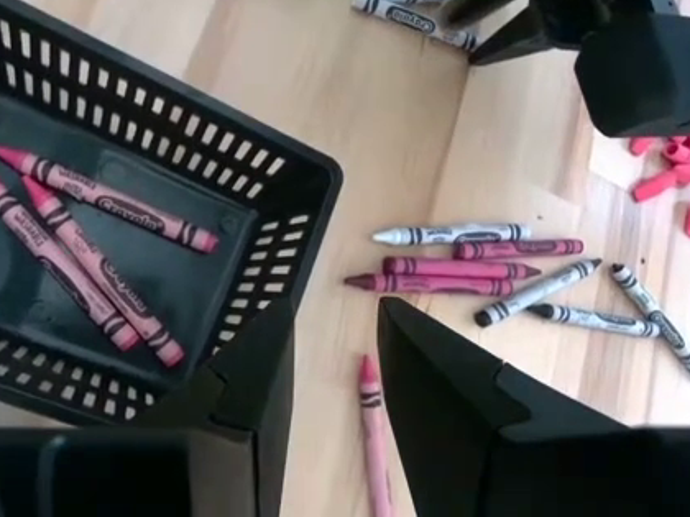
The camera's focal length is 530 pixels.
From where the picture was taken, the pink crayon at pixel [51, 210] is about 202 millimeters away.
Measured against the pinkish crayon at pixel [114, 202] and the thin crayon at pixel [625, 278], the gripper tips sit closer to the pinkish crayon.
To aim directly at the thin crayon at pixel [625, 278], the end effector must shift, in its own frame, down.
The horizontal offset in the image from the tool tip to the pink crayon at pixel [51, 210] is 101 millimeters to the left.
